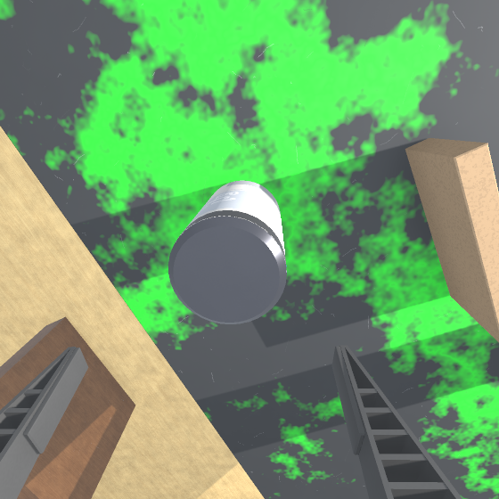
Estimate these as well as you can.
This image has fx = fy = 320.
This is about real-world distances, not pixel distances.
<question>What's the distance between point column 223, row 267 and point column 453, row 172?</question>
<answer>6.0 inches</answer>
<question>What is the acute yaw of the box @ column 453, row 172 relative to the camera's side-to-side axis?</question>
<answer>64 deg</answer>
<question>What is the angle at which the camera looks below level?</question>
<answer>68 deg</answer>
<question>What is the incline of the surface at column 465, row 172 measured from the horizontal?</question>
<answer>0 deg</answer>
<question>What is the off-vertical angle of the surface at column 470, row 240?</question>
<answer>1 deg</answer>
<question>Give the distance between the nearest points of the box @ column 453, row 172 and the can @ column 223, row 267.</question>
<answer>4.4 inches</answer>
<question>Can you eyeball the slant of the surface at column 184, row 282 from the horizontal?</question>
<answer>0 deg</answer>
